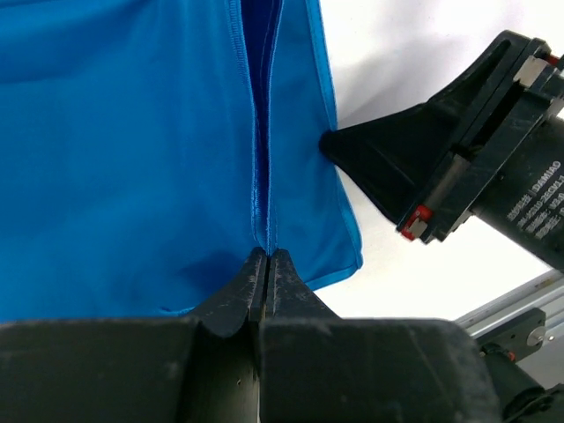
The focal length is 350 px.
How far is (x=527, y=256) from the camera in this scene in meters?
0.369

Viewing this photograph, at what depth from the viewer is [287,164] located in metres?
0.234

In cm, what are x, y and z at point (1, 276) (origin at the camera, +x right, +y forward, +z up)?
(-16.2, 19.5, -3.4)

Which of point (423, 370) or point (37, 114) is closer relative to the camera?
point (423, 370)

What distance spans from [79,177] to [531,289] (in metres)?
0.464

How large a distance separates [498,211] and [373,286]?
170 millimetres

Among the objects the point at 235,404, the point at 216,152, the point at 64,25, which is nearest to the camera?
the point at 235,404

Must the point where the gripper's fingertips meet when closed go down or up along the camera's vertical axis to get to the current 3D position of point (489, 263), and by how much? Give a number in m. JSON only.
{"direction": "down", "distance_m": 0.033}

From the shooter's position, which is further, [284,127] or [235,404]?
[284,127]

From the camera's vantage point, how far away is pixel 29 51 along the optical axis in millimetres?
165

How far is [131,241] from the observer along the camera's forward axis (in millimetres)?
211

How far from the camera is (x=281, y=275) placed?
4.18 inches

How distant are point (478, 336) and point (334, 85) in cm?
33.6

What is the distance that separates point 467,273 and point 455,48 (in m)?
0.216

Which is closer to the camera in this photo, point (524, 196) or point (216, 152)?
point (524, 196)

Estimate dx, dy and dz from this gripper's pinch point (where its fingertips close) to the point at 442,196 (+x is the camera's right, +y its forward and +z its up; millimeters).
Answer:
(81, 13, 26)

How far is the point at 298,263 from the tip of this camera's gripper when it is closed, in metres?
0.119

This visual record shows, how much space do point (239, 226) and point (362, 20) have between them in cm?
15.1

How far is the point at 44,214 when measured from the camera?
0.193 meters

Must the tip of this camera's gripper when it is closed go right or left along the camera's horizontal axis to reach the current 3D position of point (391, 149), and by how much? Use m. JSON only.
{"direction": "right", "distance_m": 0.066}

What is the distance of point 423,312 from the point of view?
0.350 metres

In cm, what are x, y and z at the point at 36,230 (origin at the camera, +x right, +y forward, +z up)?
(-14.1, 19.4, -0.8)

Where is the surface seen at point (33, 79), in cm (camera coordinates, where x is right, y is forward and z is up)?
(-12.6, 17.2, 6.9)

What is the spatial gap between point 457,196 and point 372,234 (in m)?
0.135

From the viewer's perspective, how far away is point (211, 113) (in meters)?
0.200

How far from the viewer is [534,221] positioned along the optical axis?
0.478ft

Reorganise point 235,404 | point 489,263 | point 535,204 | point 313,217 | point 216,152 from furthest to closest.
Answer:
point 489,263, point 313,217, point 216,152, point 535,204, point 235,404
